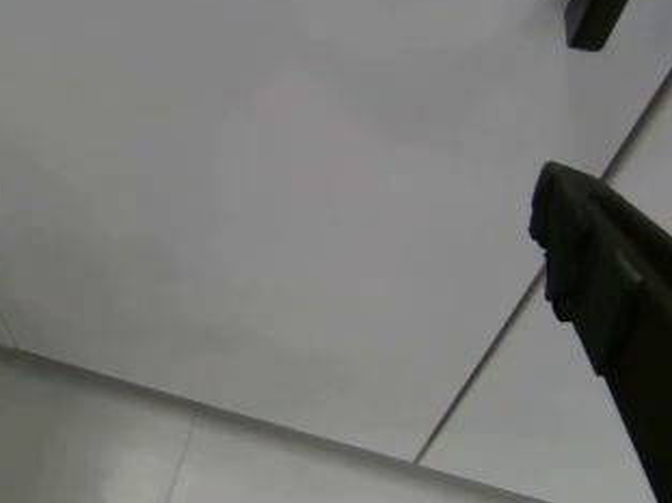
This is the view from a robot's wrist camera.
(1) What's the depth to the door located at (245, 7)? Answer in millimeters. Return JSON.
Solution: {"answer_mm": 283}
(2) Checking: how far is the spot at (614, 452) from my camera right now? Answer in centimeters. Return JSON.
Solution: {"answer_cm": 54.6}
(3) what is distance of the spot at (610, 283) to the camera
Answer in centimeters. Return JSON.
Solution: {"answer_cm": 10.6}
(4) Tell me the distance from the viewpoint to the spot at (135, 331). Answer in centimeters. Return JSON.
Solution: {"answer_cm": 56.4}
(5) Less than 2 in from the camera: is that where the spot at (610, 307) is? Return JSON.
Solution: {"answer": false}
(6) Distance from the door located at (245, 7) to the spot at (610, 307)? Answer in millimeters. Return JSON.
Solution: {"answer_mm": 221}
